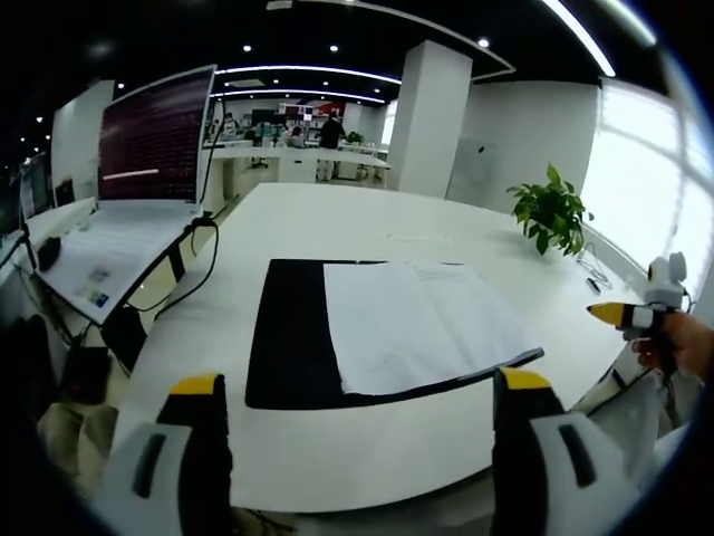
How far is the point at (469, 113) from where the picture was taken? about 10 ft
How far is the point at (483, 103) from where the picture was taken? about 9 ft
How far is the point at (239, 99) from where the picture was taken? about 16 ft
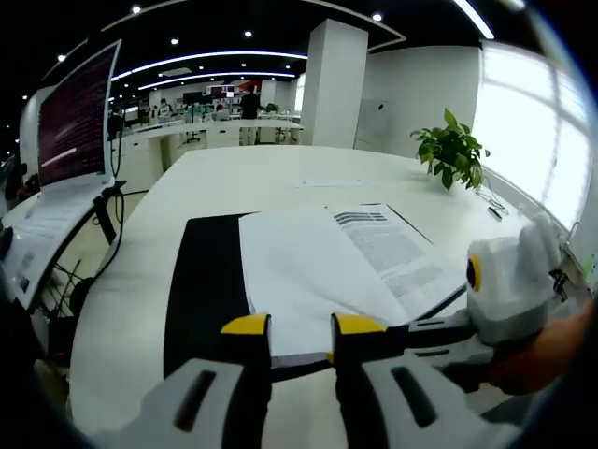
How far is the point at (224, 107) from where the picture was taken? about 13 ft
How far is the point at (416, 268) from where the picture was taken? about 1 ft
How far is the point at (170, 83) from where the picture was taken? about 14 ft
